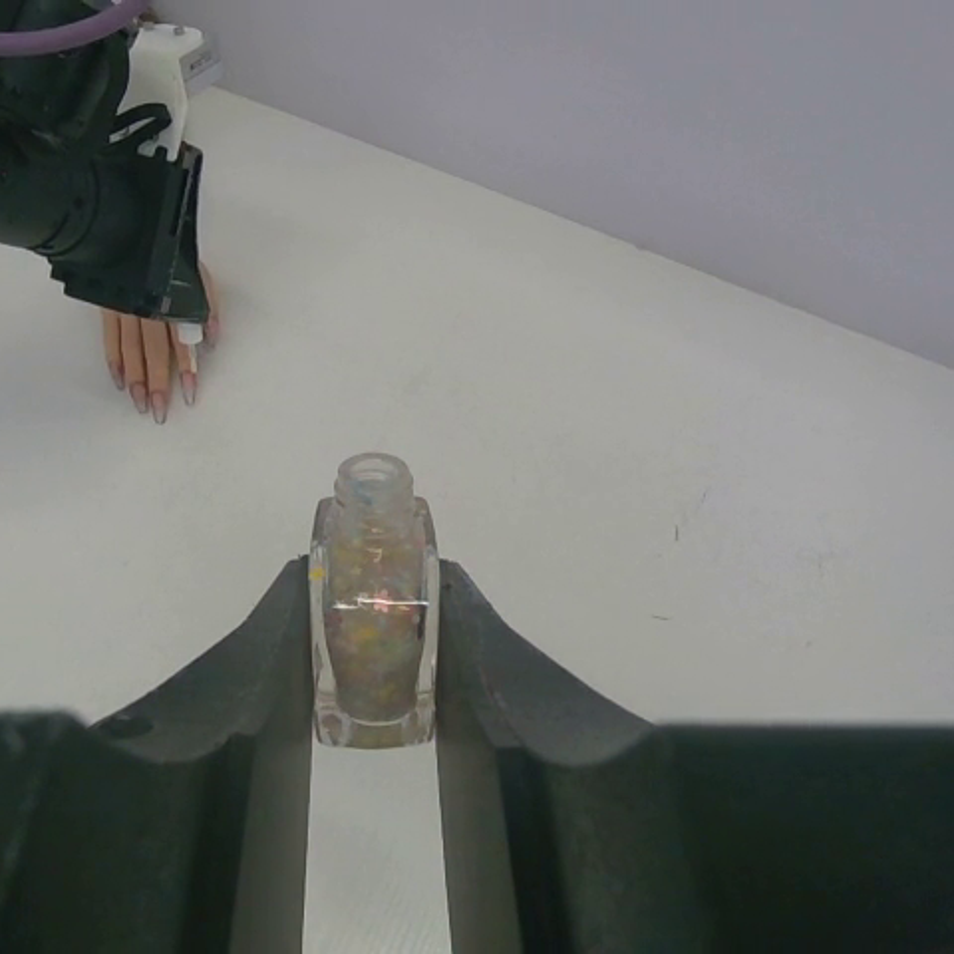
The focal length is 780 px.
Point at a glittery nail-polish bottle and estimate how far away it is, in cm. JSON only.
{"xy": [374, 557], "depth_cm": 12.0}
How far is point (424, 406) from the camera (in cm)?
57.5
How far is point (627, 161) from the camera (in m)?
0.656
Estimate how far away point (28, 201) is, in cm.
34.6
